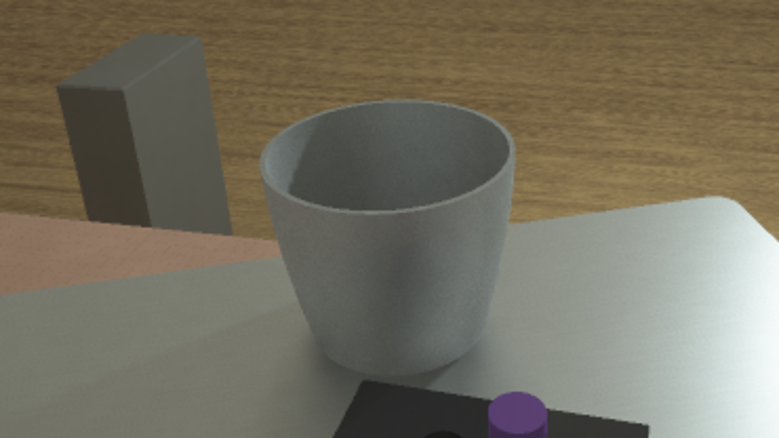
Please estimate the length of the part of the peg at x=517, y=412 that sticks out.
about 2.7 cm
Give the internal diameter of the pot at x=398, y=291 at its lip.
about 14.4 cm
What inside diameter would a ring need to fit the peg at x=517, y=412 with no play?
about 2.8 cm
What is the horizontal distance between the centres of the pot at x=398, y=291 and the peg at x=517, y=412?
about 16.1 cm
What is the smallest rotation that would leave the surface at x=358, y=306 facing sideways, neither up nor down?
about 10°
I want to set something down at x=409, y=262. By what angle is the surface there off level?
about 84°
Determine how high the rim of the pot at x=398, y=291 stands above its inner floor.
about 11.5 cm
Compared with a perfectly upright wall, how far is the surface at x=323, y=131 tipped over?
about 3°
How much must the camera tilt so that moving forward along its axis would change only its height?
about 59°
